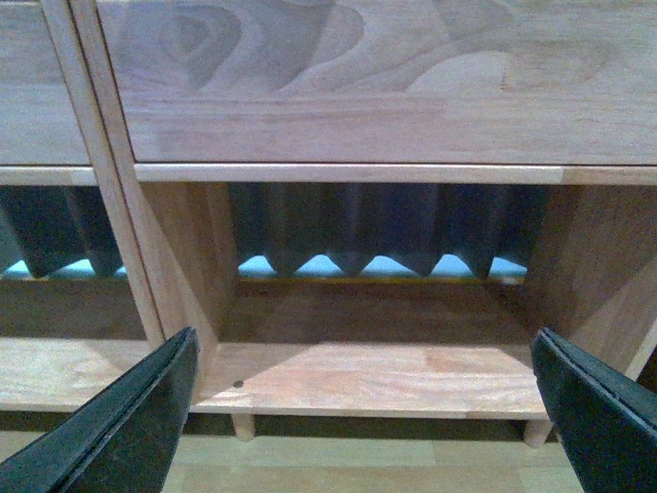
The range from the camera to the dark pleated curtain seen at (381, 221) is 791 mm.
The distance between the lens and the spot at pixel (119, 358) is 672 mm.
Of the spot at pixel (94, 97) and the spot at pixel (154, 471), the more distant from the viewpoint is the spot at pixel (94, 97).
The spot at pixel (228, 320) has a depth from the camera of 741 mm.
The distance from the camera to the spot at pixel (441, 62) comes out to 320 mm.
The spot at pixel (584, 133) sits 346 mm from the camera.
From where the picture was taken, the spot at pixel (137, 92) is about 340 mm away.
